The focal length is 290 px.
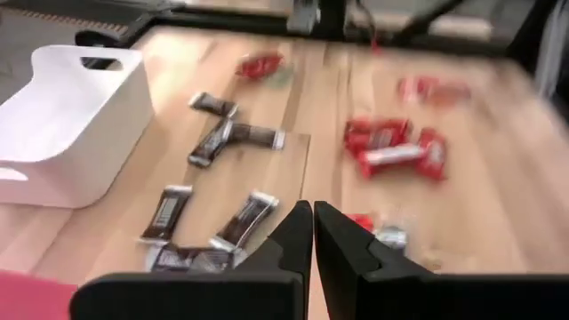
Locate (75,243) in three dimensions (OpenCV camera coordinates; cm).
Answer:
(-20.2, 7.7, 27.2)

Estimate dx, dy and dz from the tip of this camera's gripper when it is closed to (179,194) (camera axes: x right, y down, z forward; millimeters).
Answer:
(-126, 15, 200)

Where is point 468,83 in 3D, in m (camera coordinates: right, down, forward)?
(0.309, -0.136, 0.487)

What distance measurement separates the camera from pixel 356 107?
0.43 meters

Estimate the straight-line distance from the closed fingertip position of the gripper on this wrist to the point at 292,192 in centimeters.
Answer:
21.2

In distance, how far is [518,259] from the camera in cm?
27.5

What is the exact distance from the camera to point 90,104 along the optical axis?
1.310ft

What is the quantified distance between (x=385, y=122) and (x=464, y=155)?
110 millimetres

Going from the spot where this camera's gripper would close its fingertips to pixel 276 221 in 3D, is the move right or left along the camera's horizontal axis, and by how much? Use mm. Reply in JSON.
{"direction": "left", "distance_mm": 21}

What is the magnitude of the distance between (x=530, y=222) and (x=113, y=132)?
0.46 m

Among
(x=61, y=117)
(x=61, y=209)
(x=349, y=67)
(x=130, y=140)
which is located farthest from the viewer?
(x=349, y=67)

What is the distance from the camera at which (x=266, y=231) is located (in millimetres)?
287

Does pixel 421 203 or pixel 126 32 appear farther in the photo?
pixel 126 32

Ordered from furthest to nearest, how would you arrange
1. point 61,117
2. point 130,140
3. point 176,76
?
point 176,76, point 61,117, point 130,140

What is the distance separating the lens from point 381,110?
0.43m

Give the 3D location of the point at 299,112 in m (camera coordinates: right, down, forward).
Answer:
(0.018, -0.073, 0.417)

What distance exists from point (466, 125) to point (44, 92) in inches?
22.39

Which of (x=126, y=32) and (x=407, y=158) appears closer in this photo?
(x=407, y=158)

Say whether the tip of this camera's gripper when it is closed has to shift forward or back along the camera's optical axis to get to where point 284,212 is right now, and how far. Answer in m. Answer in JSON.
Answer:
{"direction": "forward", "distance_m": 0.194}

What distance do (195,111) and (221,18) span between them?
0.29 m

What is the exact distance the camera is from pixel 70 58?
37.1 cm

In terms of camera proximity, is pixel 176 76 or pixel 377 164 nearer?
pixel 377 164

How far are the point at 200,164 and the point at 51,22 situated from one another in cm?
320.9

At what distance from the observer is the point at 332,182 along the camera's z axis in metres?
0.33

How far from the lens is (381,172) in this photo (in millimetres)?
345

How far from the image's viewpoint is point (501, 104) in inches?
17.71

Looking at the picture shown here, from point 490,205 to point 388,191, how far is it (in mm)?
111
